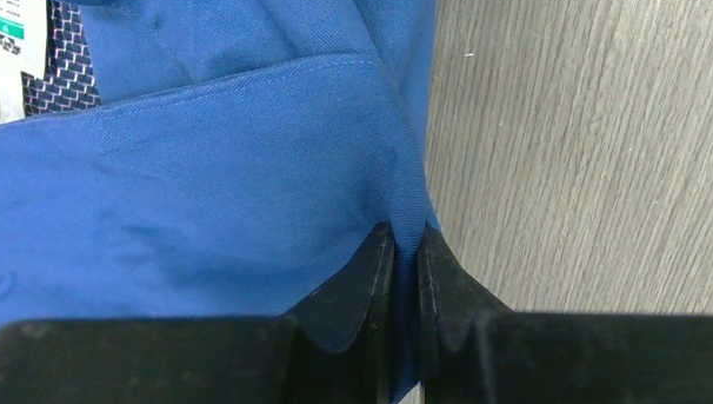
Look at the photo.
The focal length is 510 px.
The point at [504, 233] appears at a camera distance of 23.3 centimetres.
The distance from the camera to the point at [73, 267] is 25.4 centimetres.
From the camera's viewpoint, the farther of the point at [438, 65] and the point at [537, 365] is the point at [438, 65].
Measured from the camera, the point at [659, 112] is 19.0 centimetres away.
The point at [679, 90] appears at a camera distance of 18.4 centimetres.
Relative to the camera, the point at [382, 5] sits at a depth of 17.6 centimetres.
Measured point to point, the point at [73, 267] and the point at [504, 233] are 20.2 centimetres apart.
distance from the point at [679, 90] to the point at [382, 5] is roughly 12.0 centimetres
